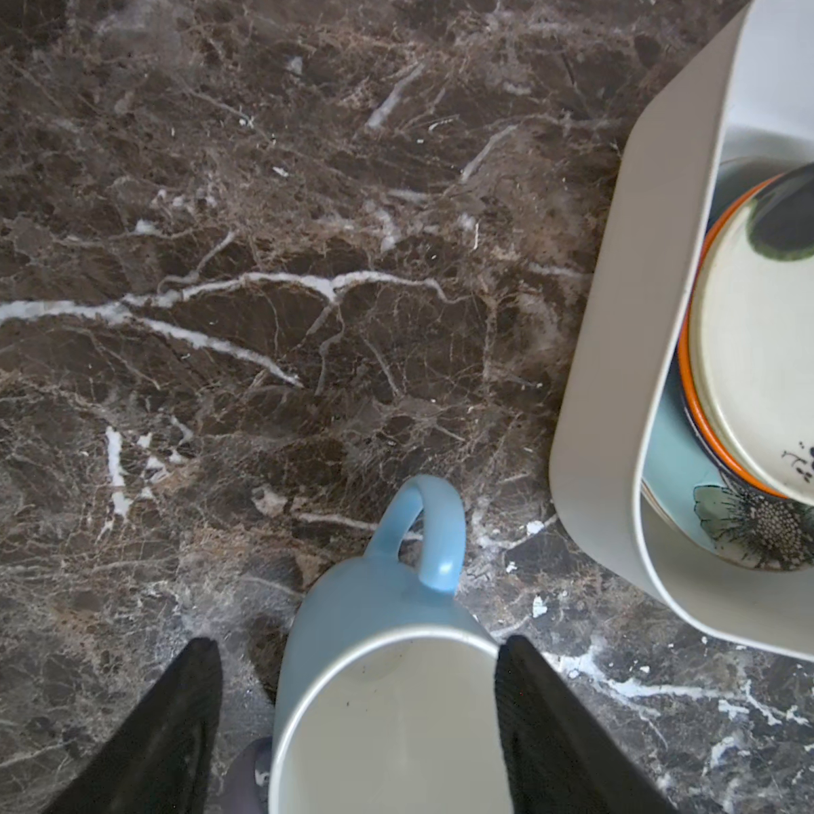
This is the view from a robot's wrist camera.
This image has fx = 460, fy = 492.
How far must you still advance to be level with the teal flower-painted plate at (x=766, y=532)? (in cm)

12 cm.

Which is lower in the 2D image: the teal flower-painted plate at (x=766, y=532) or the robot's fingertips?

The robot's fingertips are lower in the 2D image.

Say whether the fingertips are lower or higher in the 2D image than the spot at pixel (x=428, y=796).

The fingertips are higher in the 2D image.

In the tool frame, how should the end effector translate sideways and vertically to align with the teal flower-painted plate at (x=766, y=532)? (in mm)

You'd move 217 mm right and 74 mm down.

